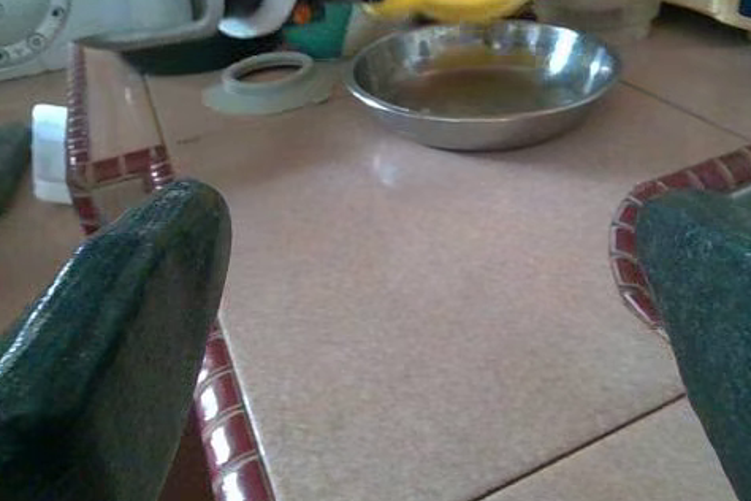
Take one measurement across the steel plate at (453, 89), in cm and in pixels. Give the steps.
Physical size ≈ 14.5 cm
Edges: (353, 98), (618, 75)
Size in the image = √((618 − 353)² + (98 − 75)²) = 266 px
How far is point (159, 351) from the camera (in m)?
0.072
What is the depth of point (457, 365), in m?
0.224
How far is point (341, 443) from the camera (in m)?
0.204
